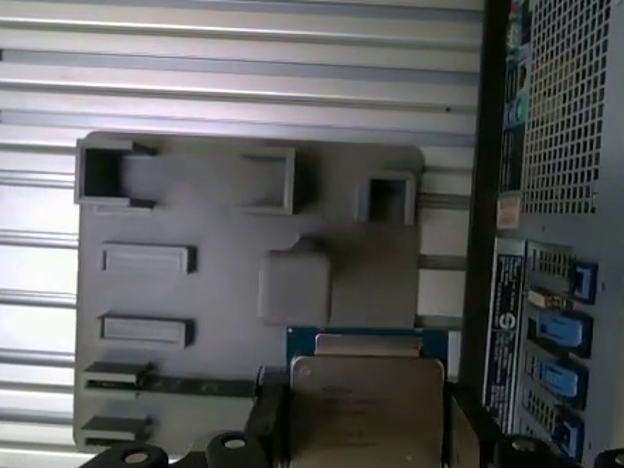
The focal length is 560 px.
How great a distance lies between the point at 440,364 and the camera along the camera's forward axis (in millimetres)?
155

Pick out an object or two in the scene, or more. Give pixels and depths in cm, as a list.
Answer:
- grey fixture plate [224,256]: 35.9 cm
- cpu [367,420]: 15.5 cm

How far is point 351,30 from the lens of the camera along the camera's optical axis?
1.172 feet

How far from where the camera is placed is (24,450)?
14.86 inches

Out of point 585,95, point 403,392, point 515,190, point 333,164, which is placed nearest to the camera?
point 403,392

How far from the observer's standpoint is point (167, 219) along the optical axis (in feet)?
1.179

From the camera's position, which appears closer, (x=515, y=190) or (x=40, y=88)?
(x=515, y=190)

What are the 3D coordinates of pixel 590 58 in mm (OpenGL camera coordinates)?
(114, 72, -225)

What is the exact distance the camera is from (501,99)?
33.5 cm

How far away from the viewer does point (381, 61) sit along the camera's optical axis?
0.357 meters

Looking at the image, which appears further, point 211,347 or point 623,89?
point 211,347

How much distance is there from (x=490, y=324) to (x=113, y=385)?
234mm

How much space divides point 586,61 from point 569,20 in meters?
0.034

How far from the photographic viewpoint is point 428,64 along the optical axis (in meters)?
0.356

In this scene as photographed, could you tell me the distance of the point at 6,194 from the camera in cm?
37.1

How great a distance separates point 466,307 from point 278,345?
0.400ft

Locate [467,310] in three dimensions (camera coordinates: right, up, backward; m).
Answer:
(0.097, -0.048, -0.347)

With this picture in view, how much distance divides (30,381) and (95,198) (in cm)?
14.5
